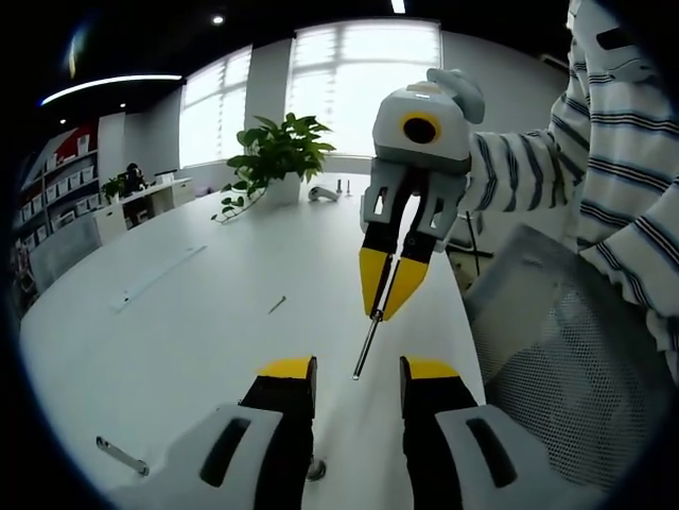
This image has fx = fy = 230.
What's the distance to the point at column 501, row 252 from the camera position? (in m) around 0.297 m
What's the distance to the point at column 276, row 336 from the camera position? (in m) around 0.257 m
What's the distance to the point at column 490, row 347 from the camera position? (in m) around 0.254 m
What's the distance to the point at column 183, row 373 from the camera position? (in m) around 0.178 m
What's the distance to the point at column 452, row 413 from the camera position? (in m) around 0.055 m
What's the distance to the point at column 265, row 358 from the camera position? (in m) around 0.224 m
